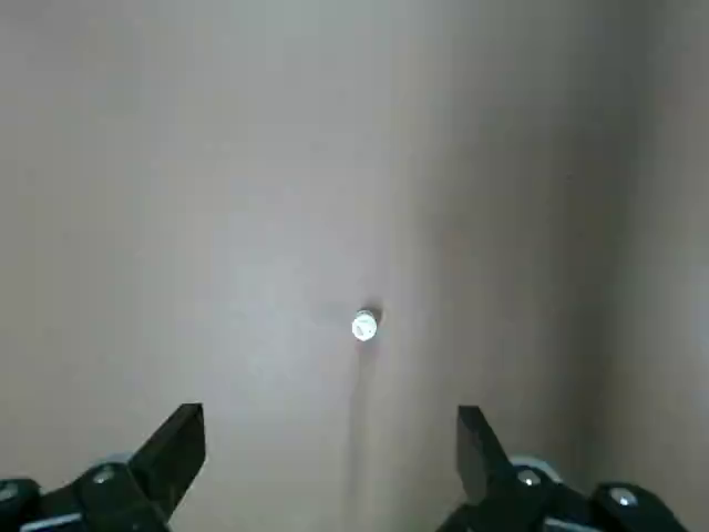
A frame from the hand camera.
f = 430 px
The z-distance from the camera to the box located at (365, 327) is 580 millimetres.
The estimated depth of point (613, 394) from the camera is 644 millimetres.
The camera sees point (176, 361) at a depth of 649 millimetres.
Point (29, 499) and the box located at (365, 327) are 491 millimetres apart.
